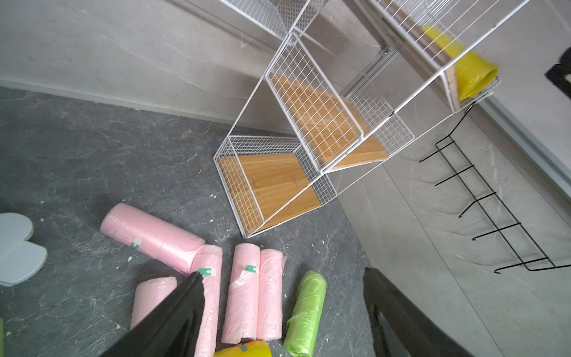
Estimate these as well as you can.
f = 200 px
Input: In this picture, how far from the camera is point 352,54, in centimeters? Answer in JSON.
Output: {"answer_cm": 61.4}
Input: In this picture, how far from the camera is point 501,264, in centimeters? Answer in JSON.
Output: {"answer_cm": 48.7}
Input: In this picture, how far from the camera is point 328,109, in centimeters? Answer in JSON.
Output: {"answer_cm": 28.0}
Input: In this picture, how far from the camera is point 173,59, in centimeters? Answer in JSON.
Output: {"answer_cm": 41.1}
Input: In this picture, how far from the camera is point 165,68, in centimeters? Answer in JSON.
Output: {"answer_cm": 41.8}
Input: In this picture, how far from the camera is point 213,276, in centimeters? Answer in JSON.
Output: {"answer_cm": 30.5}
